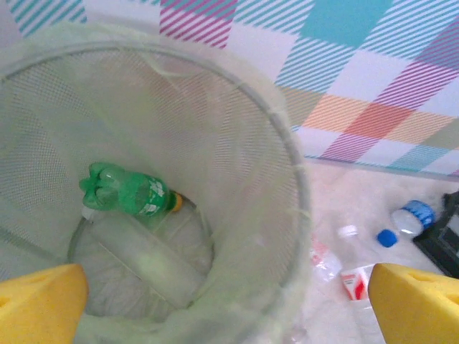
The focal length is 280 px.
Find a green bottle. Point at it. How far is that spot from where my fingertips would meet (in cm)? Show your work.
Where the fingertips would meet: at (227, 279), depth: about 9.3 cm
Green bottle: at (133, 196), depth: about 38.1 cm
Forward = object depth - fingertip depth = 38.1 - 9.3 = 28.8 cm
Right of the fingertips: about -12.6 cm
Down from the fingertips: about -0.4 cm
Total distance = sqrt(forward^2 + right^2 + down^2) = sqrt(28.8^2 + (-12.6)^2 + (-0.4)^2) = 31.4 cm
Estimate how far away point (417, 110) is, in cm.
48.4
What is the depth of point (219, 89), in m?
0.267
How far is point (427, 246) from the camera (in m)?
0.538
